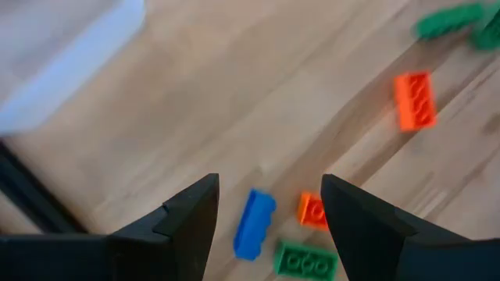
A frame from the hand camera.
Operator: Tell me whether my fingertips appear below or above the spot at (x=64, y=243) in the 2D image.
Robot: The fingertips appear above the spot at (x=64, y=243) in the 2D image.
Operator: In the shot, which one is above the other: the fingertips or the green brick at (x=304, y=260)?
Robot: The fingertips appear above the green brick at (x=304, y=260) in the shot.
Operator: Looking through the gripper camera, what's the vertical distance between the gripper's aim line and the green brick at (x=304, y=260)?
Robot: Move 6.2 in down.
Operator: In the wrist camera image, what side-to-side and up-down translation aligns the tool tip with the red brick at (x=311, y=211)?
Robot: Go 2.1 in to the right and 4.2 in down.
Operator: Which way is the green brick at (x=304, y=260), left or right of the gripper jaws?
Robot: It's right for the green brick at (x=304, y=260).
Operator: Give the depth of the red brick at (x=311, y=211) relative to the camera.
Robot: Somewhere near 10.7 in.
